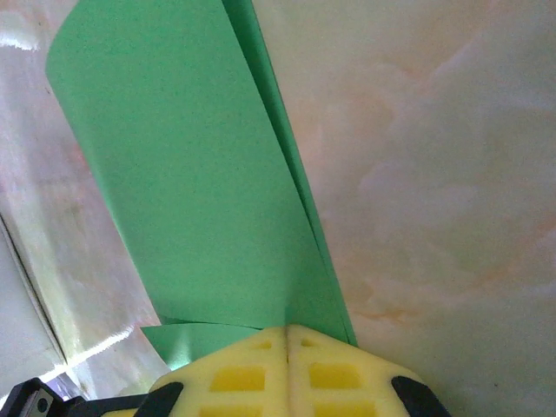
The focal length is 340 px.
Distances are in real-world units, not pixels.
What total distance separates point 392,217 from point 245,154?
37 mm

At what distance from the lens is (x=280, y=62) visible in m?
0.068

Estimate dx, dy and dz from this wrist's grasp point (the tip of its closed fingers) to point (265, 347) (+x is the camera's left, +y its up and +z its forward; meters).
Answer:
(0.005, 0.004, -0.014)

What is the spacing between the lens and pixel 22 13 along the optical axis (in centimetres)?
15.1

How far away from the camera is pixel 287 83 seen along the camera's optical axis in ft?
0.224

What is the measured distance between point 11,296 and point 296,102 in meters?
0.488

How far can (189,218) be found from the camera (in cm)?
10.5

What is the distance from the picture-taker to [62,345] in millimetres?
412

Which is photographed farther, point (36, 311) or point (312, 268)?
point (36, 311)

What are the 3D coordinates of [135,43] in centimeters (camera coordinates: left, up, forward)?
(4.0, 4.6, 9.3)

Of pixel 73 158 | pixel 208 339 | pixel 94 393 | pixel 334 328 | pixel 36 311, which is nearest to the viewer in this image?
pixel 334 328

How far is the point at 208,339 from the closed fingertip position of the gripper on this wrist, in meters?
0.044

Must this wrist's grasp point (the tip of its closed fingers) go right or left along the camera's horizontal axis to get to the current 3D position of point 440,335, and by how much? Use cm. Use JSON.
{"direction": "right", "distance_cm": 2.9}

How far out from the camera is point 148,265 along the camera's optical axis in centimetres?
14.0

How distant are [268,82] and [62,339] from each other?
45.1 centimetres

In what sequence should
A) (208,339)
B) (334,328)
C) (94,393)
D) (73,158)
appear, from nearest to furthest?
(334,328), (208,339), (73,158), (94,393)

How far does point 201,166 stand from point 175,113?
0.053ft

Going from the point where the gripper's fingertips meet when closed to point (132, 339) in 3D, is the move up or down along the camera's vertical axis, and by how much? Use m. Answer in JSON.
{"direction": "down", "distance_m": 0.042}

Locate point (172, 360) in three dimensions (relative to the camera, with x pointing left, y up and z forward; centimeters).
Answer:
(5.0, -7.1, 15.7)

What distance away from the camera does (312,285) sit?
0.264 ft

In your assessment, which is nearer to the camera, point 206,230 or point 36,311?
point 206,230

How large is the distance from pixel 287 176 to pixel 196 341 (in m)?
0.090

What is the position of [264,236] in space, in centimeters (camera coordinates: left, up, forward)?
(0.4, -0.7, 8.5)

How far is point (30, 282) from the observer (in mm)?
416

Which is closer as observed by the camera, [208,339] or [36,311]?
[208,339]

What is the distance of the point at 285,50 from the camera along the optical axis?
0.066m

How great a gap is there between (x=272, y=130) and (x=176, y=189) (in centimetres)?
4.5
